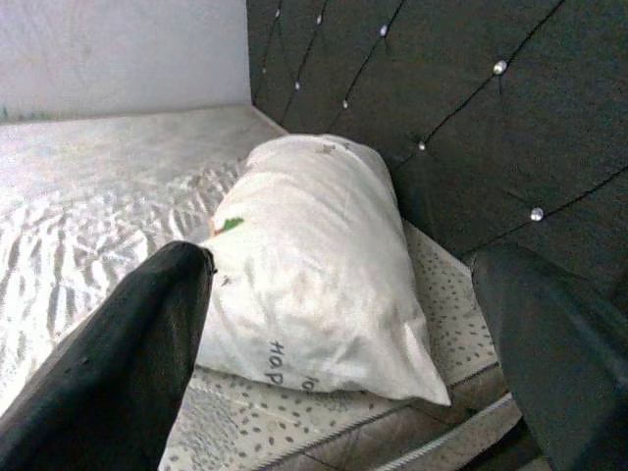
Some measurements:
[request] What's the z-distance of the pillow at column 314, row 266 from the camera?
[reply] 47.9 centimeters
[request] Pixel column 359, row 350 is how far from the camera?
[reply] 43.1 centimeters
[request] How much distance separates the camera from pixel column 140, row 288?
[reply] 7.2 centimeters
[request] Need depth of pixel column 35, row 130 from the camera.
[reply] 119.9 centimeters
[request] Say which is nearer to the lens: pixel column 313, row 379 or pixel column 190, row 311.
[reply] pixel column 190, row 311
